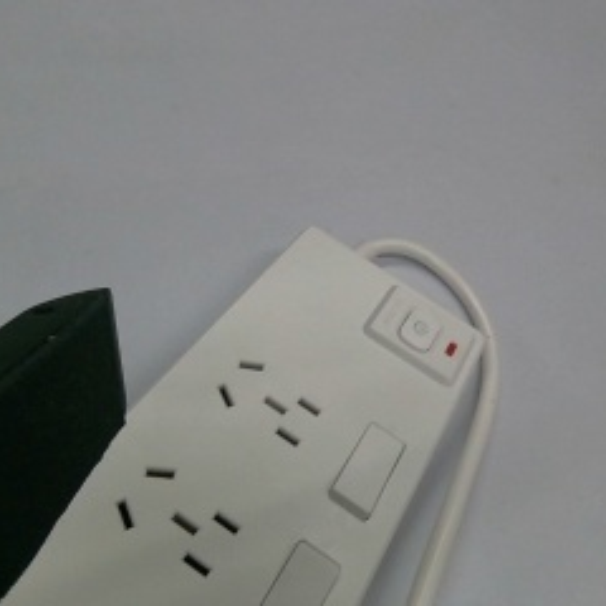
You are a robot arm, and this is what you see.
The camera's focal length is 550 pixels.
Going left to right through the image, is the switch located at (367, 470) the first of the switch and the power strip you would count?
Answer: no
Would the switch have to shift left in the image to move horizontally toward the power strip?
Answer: yes
